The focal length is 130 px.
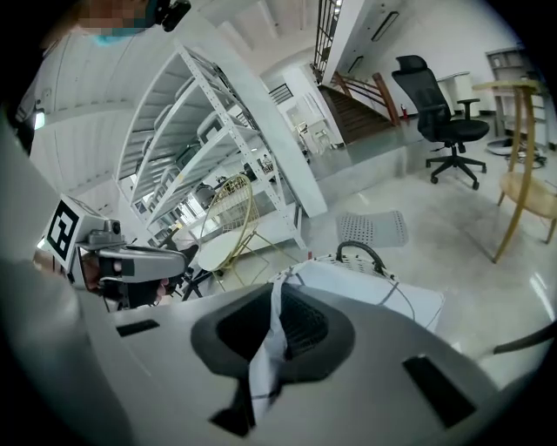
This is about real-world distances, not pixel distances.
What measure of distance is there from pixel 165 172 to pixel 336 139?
3266 millimetres

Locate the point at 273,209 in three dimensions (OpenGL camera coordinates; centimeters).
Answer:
(-6.2, 15.9, -167.1)

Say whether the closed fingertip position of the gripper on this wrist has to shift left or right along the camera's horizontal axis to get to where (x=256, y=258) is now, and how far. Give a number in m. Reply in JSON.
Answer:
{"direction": "left", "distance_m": 0.215}

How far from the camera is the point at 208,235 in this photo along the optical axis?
7.122 feet

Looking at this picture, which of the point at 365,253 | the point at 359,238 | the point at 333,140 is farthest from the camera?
the point at 333,140

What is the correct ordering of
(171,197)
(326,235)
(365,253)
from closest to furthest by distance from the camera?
(365,253) < (326,235) < (171,197)

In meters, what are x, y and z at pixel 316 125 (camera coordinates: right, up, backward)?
(0.873, 2.239, -2.579)

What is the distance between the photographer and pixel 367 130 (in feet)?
7.64

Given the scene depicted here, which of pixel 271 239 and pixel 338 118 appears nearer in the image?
pixel 271 239

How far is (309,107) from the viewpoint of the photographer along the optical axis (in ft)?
10.30

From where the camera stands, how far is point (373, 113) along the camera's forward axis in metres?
2.45

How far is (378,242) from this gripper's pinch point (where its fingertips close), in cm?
86.4

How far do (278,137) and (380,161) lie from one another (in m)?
1.06

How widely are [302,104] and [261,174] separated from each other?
4.57m

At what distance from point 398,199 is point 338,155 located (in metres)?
1.38

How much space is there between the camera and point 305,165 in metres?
1.14

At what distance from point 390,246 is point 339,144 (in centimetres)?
288.1

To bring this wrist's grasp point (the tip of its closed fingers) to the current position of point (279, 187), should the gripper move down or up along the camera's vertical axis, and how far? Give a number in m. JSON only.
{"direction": "up", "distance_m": 0.332}

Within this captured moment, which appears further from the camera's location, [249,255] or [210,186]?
[210,186]

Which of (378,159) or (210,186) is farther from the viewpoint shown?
(210,186)

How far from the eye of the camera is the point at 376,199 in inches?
40.41

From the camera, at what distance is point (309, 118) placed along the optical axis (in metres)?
3.67

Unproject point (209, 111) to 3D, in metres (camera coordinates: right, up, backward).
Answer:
(-0.650, 1.042, -0.933)

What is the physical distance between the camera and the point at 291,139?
1041mm

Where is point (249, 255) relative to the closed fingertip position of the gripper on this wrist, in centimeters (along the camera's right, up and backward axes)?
(-30.9, -31.2, -127.5)

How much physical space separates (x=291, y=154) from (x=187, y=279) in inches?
64.37

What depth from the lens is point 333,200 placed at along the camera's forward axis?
1.41m
